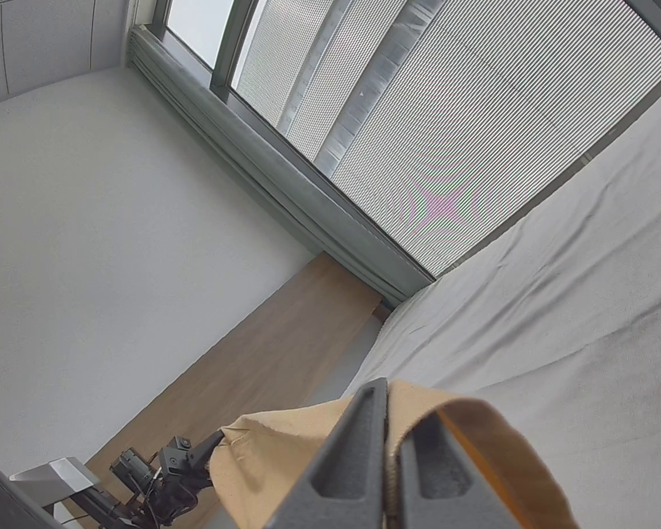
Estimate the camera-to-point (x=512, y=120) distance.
33.1 inches
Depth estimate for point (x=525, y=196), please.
37.3 inches
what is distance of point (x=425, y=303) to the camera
44.9 inches
